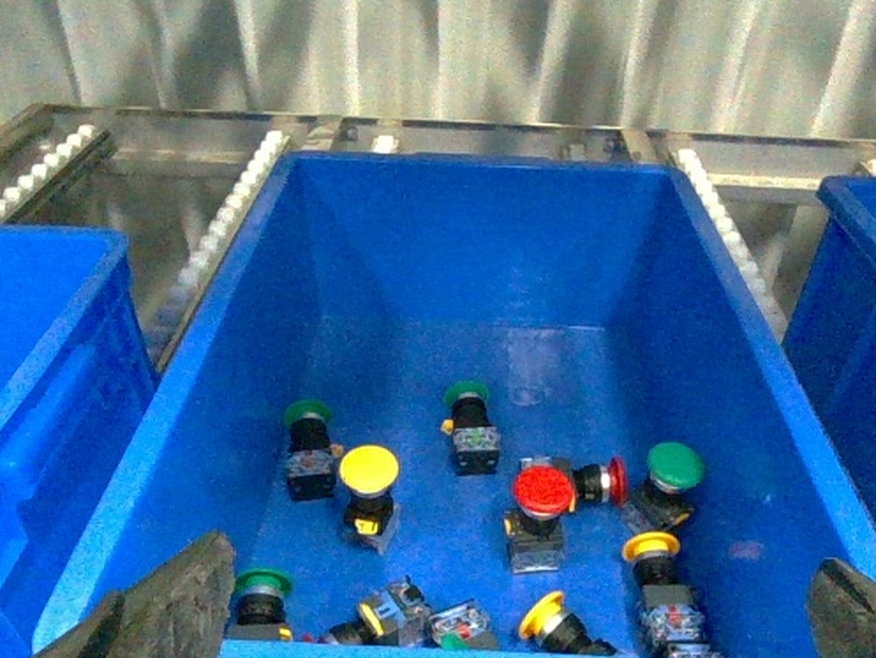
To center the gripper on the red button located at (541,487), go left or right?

right

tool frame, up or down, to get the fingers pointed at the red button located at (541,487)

down

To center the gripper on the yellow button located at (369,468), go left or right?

left

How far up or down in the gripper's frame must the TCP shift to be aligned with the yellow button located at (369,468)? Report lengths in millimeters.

203 down

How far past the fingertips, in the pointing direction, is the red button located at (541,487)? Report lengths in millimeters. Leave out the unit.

301

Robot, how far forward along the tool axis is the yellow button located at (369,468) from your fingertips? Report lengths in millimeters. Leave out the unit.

314

